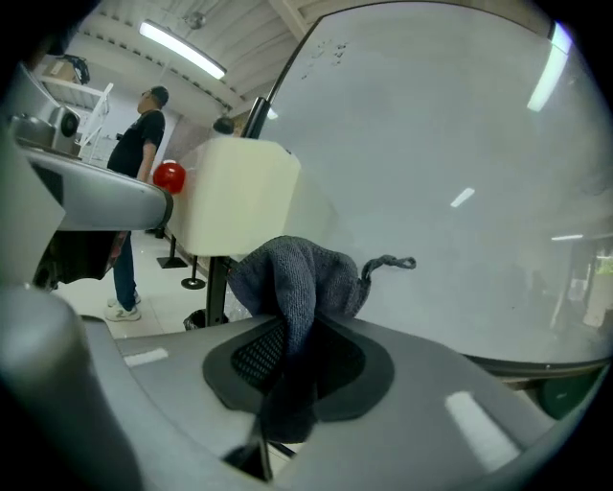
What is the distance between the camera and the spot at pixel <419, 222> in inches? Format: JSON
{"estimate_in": 5.2}
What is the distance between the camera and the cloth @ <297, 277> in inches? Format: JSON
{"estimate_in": 3.6}
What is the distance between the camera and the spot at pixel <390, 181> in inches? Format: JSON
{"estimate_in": 5.6}
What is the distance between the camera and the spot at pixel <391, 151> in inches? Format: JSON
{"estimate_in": 5.4}
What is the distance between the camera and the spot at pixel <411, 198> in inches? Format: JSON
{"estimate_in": 5.3}
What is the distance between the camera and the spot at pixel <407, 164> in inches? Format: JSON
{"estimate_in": 5.2}
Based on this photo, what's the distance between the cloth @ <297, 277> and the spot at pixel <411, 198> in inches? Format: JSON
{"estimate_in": 5.8}
